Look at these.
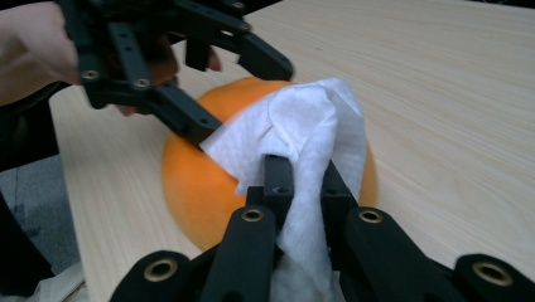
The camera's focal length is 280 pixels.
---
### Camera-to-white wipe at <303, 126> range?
90 mm

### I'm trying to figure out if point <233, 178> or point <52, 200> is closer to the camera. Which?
Point <233, 178>

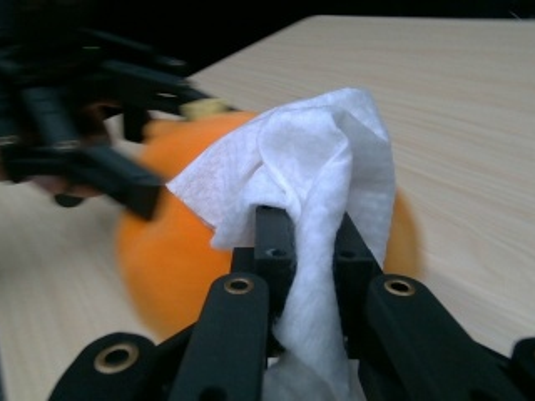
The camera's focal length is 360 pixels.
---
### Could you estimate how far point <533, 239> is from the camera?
202 mm

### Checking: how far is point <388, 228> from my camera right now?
104 mm

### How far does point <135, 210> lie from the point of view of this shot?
132 mm

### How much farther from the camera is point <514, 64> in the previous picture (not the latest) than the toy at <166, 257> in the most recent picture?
177 mm

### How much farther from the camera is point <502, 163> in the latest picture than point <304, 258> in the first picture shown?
185 mm

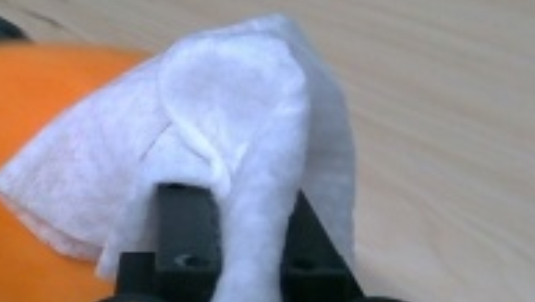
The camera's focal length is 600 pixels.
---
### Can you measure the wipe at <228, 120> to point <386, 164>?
173 mm

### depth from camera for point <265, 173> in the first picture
83 mm

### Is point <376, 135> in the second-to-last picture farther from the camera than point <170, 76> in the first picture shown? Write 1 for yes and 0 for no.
0

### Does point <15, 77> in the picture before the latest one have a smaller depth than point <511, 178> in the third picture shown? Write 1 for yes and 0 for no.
1

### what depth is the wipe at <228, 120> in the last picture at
92 mm

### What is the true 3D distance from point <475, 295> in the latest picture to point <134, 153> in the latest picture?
150 mm

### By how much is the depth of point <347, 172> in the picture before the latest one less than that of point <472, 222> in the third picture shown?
144 mm

